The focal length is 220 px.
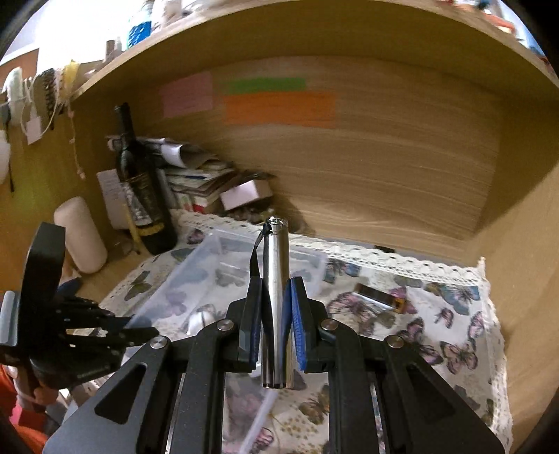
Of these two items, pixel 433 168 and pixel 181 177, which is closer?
pixel 433 168

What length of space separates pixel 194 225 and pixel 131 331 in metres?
0.259

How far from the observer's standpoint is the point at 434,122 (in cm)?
23.9

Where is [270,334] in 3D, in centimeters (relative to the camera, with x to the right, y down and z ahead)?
(-0.1, 4.9, 9.5)

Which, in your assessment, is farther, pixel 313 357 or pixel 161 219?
pixel 161 219

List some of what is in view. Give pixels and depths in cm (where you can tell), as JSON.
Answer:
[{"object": "silver metal flashlight", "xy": [275, 290], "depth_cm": 11.0}, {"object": "bin", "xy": [209, 265]}]

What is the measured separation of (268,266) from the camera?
118 mm

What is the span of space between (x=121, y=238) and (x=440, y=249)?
2.331 ft

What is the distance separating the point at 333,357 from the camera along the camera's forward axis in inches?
2.55

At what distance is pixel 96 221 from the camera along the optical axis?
36.2 centimetres

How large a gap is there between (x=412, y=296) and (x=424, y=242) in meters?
0.141

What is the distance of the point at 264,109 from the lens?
342mm

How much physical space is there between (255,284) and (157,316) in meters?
0.230

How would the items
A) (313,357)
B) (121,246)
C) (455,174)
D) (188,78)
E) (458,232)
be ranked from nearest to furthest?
(313,357) < (455,174) < (458,232) < (188,78) < (121,246)

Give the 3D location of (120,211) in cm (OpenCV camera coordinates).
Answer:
(-34.7, -4.6, 39.8)

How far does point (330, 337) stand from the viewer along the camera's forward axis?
0.072 meters

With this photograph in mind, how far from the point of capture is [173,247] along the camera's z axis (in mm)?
395

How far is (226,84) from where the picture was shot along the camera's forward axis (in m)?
0.333
